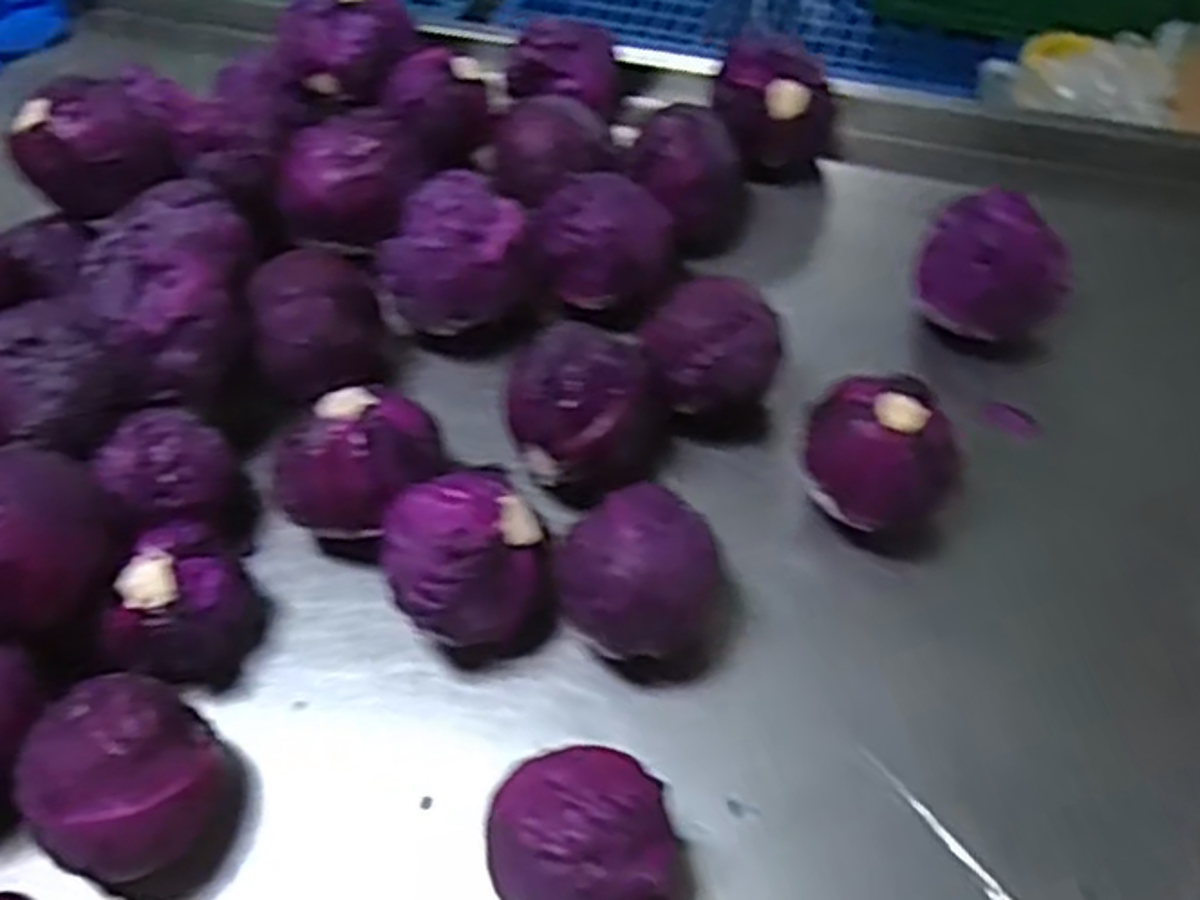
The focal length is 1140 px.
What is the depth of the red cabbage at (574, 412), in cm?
80.3
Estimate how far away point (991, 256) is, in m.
0.836
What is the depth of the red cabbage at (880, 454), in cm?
77.0
